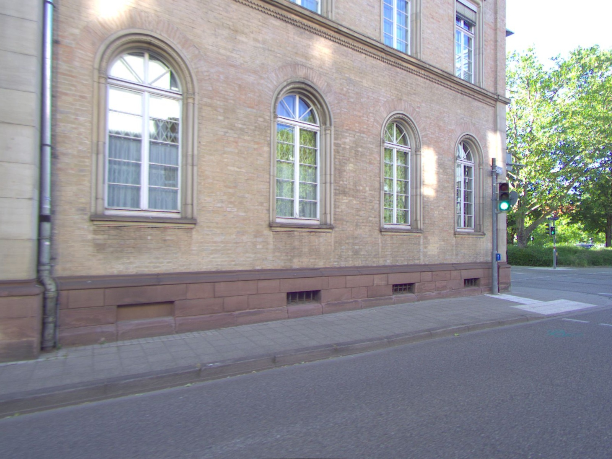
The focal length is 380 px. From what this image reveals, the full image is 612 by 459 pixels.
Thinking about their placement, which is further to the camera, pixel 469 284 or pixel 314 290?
pixel 469 284

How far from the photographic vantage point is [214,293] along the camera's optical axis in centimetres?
651

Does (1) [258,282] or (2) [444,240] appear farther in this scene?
(2) [444,240]

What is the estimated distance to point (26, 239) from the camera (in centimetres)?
478

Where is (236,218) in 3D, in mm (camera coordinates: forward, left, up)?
(6820, 1257, 186)

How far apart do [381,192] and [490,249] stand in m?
4.48

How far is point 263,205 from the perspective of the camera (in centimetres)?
716

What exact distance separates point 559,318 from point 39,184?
31.6 feet

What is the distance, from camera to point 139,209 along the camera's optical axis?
6079 mm

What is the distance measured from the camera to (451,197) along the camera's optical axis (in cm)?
1068

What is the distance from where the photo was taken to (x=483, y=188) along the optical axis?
38.3ft

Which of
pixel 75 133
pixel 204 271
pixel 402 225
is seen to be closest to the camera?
pixel 75 133

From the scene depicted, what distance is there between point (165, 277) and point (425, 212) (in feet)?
22.2

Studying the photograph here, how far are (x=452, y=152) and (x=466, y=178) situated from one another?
5.05 ft

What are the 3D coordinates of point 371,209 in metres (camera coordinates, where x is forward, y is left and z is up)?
(8.81, -1.53, 0.45)

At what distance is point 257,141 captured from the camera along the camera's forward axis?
7.10m

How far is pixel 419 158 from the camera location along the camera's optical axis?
32.2 feet

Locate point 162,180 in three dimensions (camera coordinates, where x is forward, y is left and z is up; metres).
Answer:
(6.52, 2.48, 0.81)

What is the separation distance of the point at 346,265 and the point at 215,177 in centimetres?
343

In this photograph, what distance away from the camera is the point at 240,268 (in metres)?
6.84

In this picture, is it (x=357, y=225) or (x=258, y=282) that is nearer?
(x=258, y=282)

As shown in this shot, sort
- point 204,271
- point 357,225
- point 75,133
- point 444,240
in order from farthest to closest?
1. point 444,240
2. point 357,225
3. point 204,271
4. point 75,133

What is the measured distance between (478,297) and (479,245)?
2.08m
